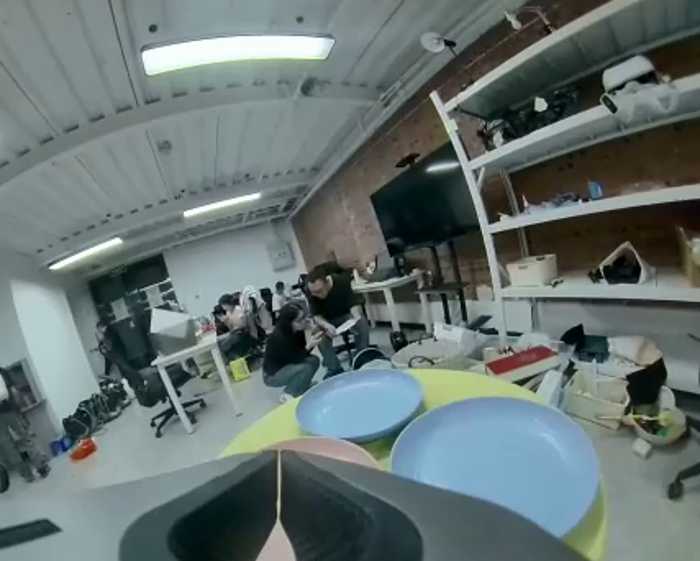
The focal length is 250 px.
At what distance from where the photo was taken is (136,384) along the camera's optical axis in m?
1.616

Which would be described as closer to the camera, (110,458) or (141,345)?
(110,458)

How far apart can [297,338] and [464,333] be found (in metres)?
1.235

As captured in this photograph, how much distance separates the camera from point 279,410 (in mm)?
495

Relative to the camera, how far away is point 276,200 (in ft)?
15.216

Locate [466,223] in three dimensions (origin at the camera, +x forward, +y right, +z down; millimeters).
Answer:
(1956, 903, -448)

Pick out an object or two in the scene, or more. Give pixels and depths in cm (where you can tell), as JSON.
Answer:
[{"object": "blue plate", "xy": [495, 460], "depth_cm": 26.1}, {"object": "pink plate", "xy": [309, 453]}]

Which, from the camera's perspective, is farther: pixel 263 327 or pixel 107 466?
pixel 263 327

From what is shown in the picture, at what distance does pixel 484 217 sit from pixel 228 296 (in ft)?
9.748

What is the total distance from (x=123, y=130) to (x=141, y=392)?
2345mm

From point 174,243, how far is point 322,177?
2953 mm

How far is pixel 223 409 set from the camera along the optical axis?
2.025 meters

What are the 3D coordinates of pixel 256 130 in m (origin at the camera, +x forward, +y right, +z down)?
(2.631, -0.980, -1.796)

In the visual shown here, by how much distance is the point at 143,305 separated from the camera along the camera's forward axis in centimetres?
366.2

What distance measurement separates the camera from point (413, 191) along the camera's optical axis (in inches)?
88.69

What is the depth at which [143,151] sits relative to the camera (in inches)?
76.10

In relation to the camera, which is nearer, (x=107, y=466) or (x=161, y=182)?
(x=107, y=466)

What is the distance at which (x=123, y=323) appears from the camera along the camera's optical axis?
3.412 m
